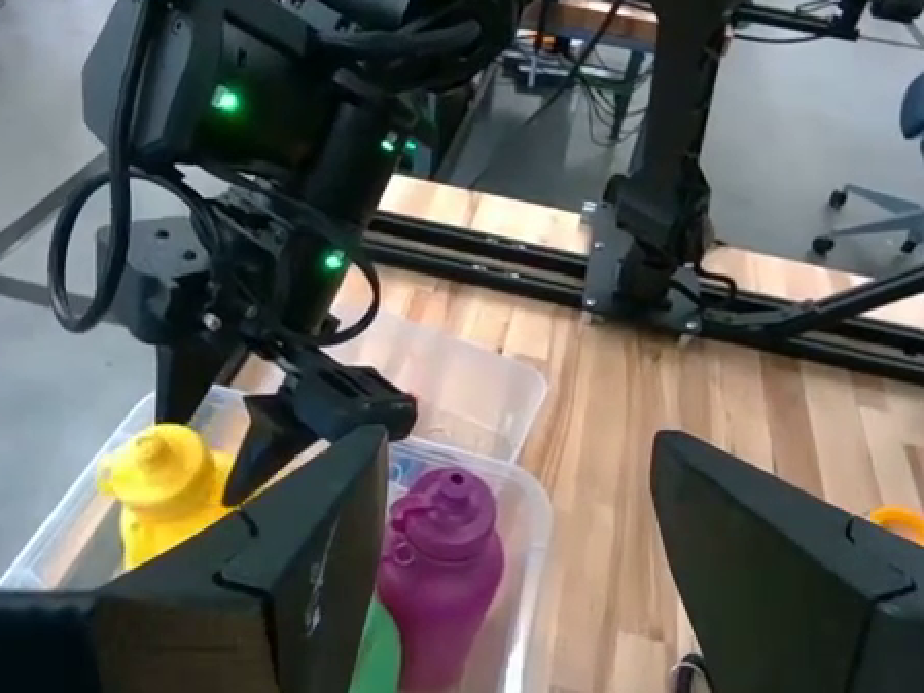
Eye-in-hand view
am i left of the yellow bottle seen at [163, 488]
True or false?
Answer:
false
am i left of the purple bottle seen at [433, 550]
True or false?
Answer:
false
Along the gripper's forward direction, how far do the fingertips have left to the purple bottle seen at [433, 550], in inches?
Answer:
Something like 7 in.
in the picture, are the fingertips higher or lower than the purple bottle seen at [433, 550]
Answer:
The fingertips are higher in the picture.
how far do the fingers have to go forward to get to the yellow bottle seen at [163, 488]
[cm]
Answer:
18 cm from the fingertips.
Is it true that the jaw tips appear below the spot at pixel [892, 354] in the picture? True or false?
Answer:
True.
